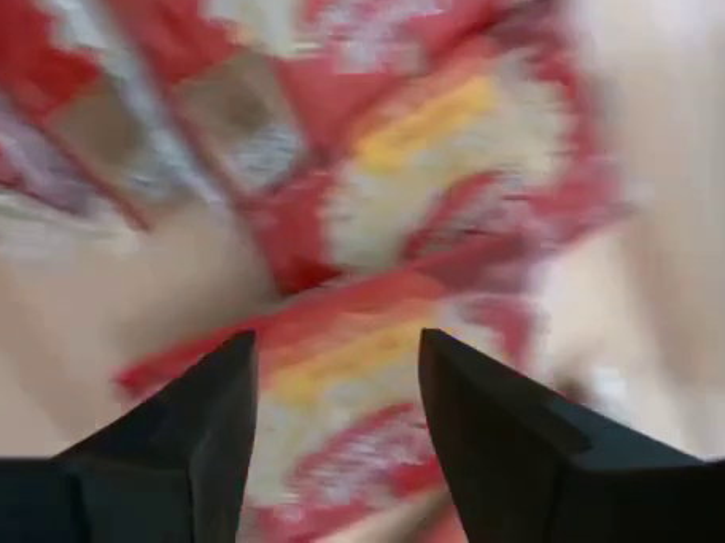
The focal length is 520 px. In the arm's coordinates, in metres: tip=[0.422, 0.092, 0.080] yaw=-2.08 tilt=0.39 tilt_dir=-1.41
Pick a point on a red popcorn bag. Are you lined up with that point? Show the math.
Red popcorn bag: pixel (469, 159)
Going straight down, the gripper lands at: (252, 281)
Error right in the image ~ 0.086 m
Error up in the image ~ 0.047 m
Image right, in the arm's axes = (cos(yaw), sin(yaw)) = (cos(-2.08), sin(-2.08)) = (-0.487, -0.873)
Image up, in the arm's axes = (-sin(yaw), cos(yaw)) = (0.873, -0.487)
Move = error right * image right + error up * image up = 0.086 * (-0.487, -0.873) + 0.047 * (0.873, -0.487) = (-0.001, -0.098) m
Goal = tip + move = (0.422, 0.092) + (-0.001, -0.098) = (0.421, -0.006) m
Length of the move = sqrt((-0.001)**2 + (-0.098)**2) = 0.098 m
Lined up (within 0.02 m)? 0.098 >= 0.02, so no
